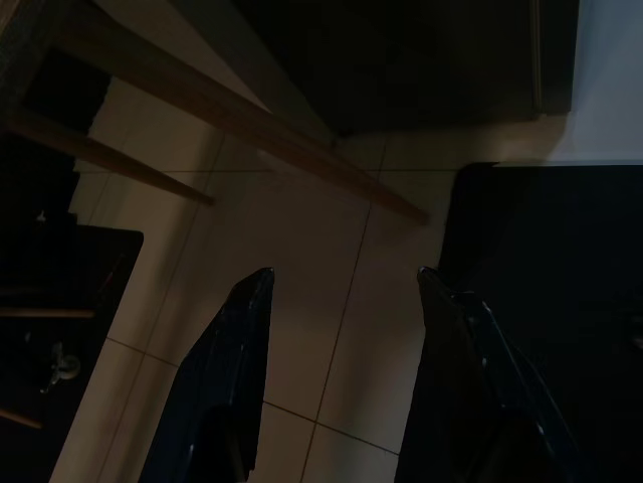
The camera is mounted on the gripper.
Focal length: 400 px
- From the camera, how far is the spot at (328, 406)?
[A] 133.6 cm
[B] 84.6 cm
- [B]
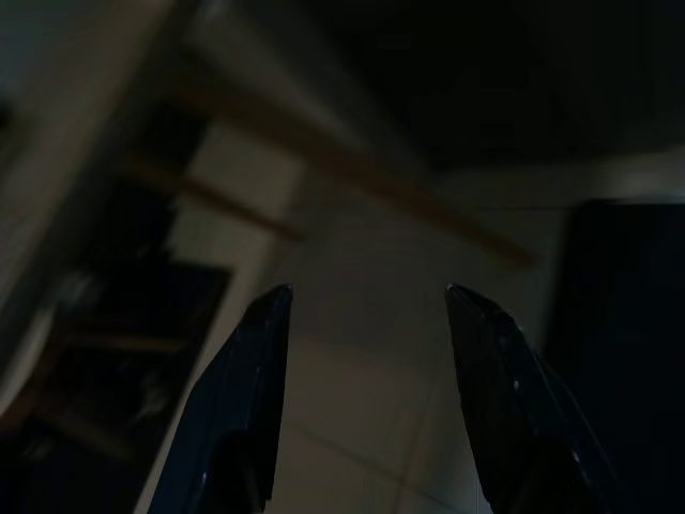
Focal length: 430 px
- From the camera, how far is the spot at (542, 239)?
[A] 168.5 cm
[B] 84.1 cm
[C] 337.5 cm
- [B]
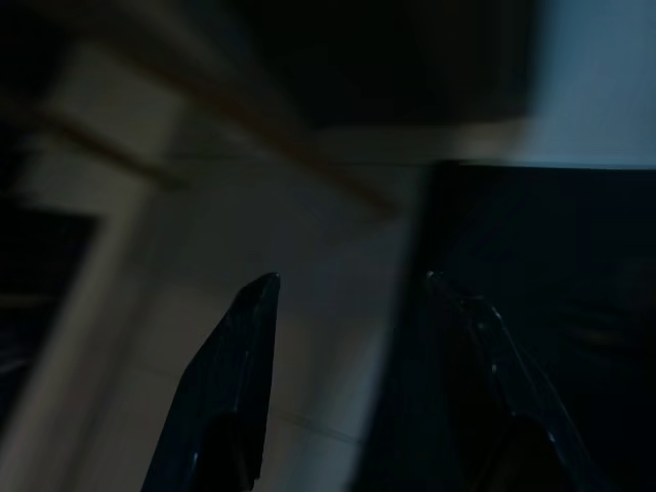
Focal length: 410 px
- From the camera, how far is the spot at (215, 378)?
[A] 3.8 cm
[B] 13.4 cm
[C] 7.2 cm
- [C]
